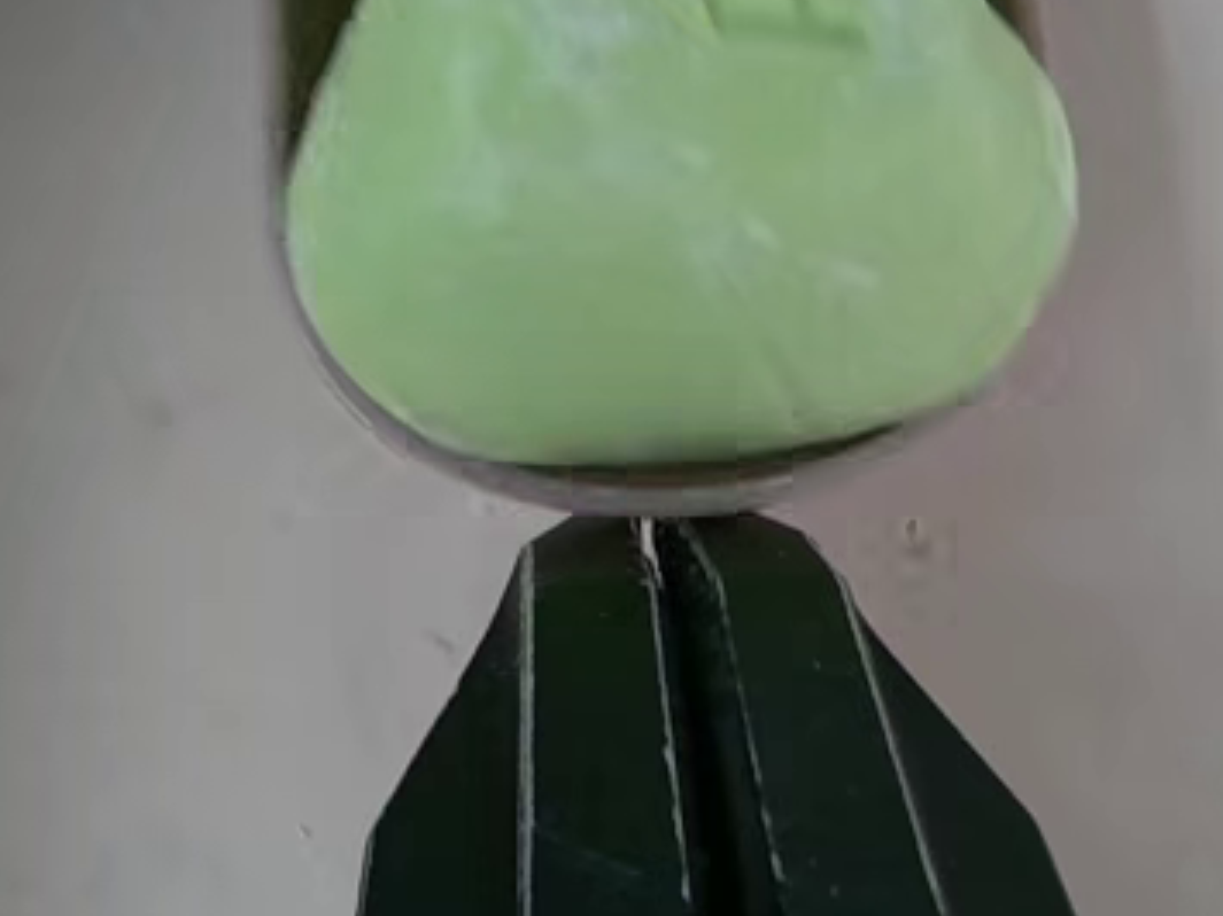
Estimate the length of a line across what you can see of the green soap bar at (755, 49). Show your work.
Real span ≈ 4.4 cm
Opposite edges: (339, 49), (1024, 49)
Span in the image = 1024 − 339 = 685 px
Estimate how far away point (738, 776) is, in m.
0.067
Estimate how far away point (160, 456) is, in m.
0.125
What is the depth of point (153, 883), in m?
0.119
